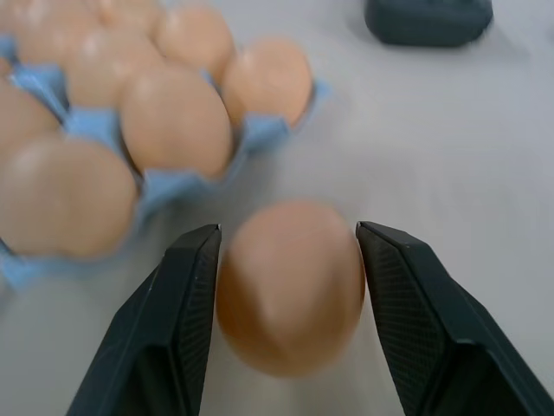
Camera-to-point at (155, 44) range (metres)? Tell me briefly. 0.161 m or so.
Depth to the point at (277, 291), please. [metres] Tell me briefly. The depth is 0.081 m.
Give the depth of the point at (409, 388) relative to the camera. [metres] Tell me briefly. I'd estimate 0.068 m.
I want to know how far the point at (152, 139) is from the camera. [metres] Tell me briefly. 0.114 m or so.
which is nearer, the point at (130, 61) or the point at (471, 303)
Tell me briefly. The point at (471, 303) is closest.
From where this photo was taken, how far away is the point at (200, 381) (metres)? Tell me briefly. 0.069 m, roughly.
